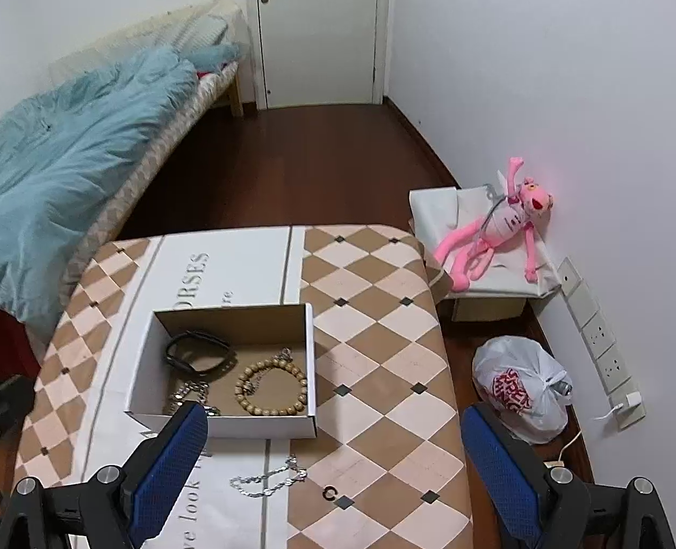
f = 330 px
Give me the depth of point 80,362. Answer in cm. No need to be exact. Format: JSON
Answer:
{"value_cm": 35}
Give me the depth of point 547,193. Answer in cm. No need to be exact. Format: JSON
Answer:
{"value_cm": 76}
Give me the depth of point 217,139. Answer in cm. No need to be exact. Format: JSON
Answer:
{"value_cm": 189}
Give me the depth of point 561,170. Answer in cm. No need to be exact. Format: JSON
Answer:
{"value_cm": 68}
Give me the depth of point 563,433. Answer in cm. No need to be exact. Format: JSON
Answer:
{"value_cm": 65}
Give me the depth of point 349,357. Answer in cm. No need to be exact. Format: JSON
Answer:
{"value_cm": 37}
